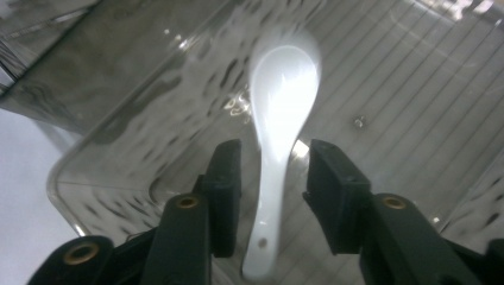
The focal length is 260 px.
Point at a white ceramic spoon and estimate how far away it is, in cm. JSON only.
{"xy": [284, 71], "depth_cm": 17.5}
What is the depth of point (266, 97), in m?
0.173
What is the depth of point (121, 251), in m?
0.062
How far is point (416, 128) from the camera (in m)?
0.165
